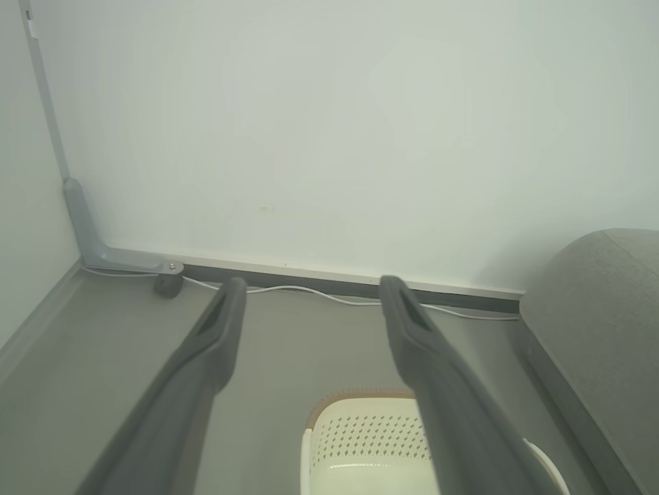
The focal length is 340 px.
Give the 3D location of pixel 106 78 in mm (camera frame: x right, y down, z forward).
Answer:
(-383, -291, 557)

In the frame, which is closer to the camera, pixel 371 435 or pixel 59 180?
pixel 371 435

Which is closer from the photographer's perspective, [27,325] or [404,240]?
[27,325]

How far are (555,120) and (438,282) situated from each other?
1.393 ft

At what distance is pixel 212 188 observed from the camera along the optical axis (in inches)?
27.02

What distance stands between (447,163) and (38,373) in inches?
33.55

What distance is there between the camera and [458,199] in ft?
2.367

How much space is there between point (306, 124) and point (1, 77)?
1.527 feet

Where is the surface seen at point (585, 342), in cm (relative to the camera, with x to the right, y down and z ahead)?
(43.8, 16.3, 55.9)

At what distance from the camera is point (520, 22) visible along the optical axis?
0.535 meters

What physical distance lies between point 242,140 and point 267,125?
0.056 metres

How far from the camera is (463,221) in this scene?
75.4cm

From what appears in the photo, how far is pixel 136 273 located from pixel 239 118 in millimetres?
456

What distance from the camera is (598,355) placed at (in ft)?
1.743

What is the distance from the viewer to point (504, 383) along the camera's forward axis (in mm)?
704

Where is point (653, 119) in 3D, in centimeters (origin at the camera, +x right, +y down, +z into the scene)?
(62.1, -24.5, 62.7)

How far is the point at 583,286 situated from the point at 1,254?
3.192ft

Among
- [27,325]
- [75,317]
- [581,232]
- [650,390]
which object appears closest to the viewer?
[650,390]

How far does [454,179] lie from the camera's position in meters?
0.694

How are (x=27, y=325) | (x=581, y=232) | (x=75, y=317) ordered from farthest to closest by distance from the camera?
(x=581, y=232), (x=75, y=317), (x=27, y=325)

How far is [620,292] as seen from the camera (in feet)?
1.710

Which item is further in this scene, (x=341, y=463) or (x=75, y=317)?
(x=75, y=317)

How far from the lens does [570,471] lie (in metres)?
0.551
